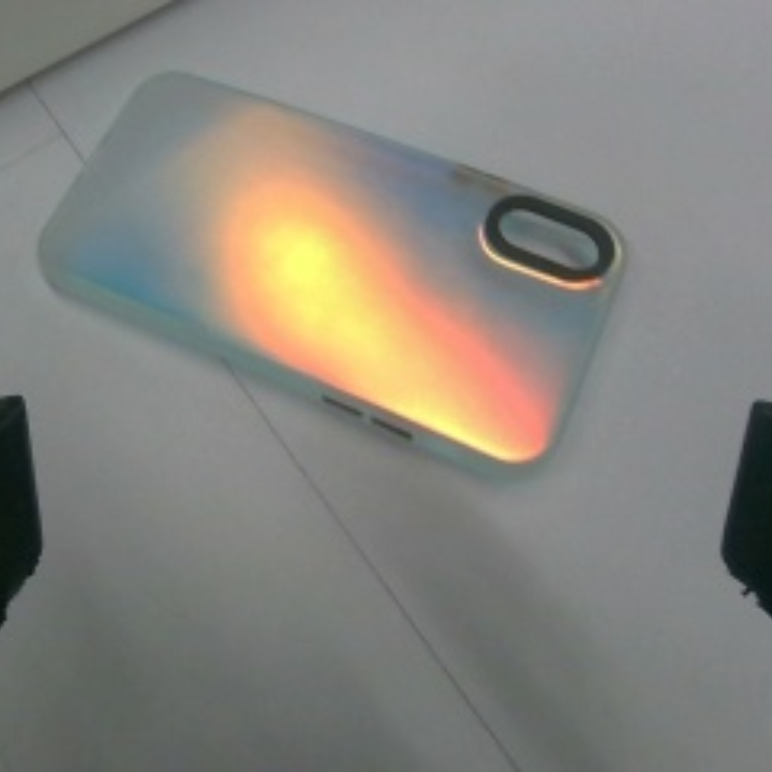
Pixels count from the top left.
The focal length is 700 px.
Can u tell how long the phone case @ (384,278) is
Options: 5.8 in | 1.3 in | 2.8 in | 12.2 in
5.8 in
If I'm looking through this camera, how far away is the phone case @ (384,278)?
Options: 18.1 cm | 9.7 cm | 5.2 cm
18.1 cm
